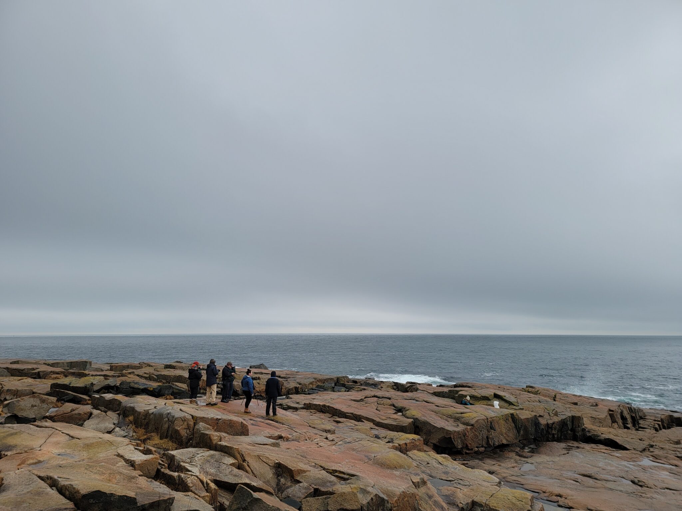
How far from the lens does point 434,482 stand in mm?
12805

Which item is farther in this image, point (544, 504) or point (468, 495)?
point (544, 504)

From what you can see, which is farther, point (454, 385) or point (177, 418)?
point (454, 385)

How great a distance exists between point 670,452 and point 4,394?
3941cm

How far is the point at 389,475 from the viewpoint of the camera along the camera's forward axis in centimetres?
1188

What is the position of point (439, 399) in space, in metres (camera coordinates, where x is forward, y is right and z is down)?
(27.61, 7.39, 10.81)

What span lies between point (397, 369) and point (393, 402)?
184ft

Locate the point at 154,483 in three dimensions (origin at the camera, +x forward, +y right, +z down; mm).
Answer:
(8484, -4295, 5245)

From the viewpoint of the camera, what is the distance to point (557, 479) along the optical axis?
17.3m

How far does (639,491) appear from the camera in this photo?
16.4m

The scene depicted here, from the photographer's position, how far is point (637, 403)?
47219 millimetres

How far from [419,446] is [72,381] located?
66.0 ft

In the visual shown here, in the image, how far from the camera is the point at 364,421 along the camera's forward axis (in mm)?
20562

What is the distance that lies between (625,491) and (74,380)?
95.8ft

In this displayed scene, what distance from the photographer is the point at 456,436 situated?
20.0 meters

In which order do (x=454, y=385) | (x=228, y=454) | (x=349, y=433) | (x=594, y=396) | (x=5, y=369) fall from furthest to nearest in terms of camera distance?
(x=594, y=396), (x=454, y=385), (x=5, y=369), (x=349, y=433), (x=228, y=454)

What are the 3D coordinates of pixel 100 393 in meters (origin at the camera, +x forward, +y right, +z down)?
(21.14, -13.79, 7.89)

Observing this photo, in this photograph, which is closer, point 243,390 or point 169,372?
point 243,390

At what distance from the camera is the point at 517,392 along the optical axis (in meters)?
33.6

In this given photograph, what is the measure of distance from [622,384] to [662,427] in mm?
38822

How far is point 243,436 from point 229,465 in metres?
3.41

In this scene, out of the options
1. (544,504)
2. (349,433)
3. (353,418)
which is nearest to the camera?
(544,504)

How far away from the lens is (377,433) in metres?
18.0
